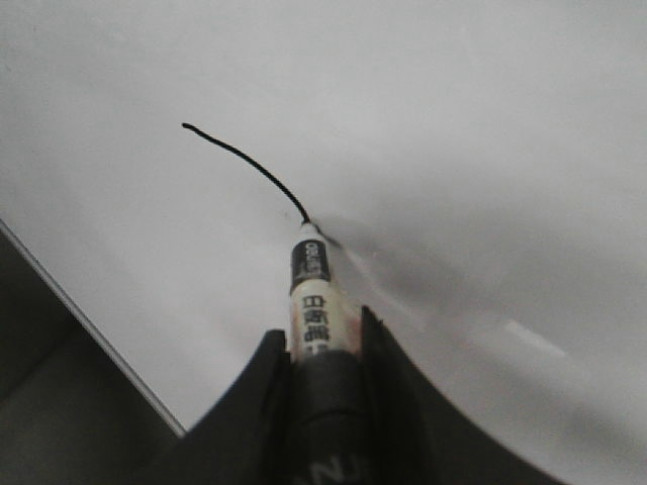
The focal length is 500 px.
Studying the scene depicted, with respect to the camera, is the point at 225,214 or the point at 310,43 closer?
the point at 310,43

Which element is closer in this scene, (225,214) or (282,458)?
(282,458)

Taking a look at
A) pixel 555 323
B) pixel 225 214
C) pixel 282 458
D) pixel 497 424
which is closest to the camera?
pixel 282 458

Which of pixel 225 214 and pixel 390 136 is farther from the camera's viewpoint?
pixel 225 214

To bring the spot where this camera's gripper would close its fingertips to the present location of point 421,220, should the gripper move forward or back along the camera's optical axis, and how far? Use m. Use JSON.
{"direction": "forward", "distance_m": 0.059}

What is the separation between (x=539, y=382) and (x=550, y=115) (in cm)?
8.9

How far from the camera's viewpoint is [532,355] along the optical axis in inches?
6.66

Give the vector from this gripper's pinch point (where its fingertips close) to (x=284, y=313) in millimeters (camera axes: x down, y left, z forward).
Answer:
(8, 20, 126)

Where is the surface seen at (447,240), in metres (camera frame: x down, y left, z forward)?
(0.004, -0.044, 0.173)

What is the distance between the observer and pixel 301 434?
2.89 inches

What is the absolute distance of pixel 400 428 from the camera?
0.07m

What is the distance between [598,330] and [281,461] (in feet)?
0.40

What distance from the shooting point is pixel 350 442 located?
7.2 centimetres

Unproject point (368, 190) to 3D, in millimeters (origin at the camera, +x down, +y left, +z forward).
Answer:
(-15, -18, 183)

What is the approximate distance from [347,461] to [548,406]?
0.13m

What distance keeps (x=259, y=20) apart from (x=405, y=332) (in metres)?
0.13

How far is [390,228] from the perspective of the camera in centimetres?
18.5

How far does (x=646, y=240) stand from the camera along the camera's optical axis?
135 millimetres

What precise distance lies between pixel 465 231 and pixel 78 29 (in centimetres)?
22.2

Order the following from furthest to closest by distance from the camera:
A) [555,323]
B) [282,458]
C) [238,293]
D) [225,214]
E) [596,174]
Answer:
[238,293] → [225,214] → [555,323] → [596,174] → [282,458]

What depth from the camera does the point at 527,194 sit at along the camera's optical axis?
5.99 inches

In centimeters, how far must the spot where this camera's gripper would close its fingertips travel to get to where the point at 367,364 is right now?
2.4

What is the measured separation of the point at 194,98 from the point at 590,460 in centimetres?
20.3

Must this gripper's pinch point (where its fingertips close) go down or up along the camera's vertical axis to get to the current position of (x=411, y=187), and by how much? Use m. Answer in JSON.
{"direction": "up", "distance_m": 0.047}

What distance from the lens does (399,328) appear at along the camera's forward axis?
0.664 feet

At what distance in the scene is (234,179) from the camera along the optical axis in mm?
224

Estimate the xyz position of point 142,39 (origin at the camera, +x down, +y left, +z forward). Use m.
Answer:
(-0.087, 0.081, 0.228)
